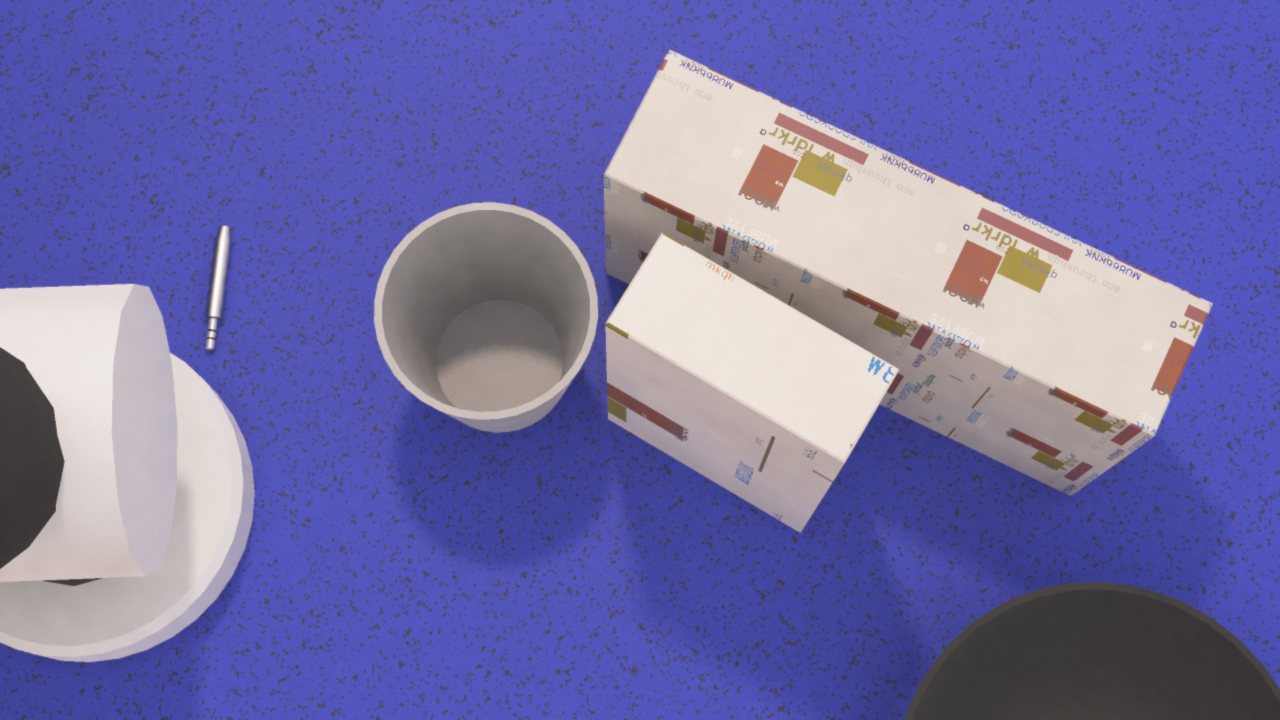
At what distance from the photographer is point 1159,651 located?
2.769 feet

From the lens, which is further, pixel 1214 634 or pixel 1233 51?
pixel 1233 51

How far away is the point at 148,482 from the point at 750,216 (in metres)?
0.24

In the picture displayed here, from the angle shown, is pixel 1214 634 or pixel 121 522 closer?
pixel 121 522

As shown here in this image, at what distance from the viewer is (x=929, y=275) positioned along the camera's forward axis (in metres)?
0.75

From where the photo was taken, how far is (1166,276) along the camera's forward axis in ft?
2.95

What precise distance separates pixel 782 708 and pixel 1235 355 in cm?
25.1

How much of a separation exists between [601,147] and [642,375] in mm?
183

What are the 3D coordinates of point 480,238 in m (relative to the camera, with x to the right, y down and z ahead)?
(-0.065, -0.049, 0.829)

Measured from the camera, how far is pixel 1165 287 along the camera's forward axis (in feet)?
2.47

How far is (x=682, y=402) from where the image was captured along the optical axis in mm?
763

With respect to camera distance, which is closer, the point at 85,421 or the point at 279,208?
the point at 85,421

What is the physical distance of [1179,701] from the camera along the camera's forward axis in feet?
2.78

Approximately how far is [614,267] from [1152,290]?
9.35 inches

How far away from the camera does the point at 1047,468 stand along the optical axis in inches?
33.60

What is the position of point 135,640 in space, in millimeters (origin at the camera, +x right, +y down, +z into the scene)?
(-204, 114, 830)

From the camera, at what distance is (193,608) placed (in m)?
0.84

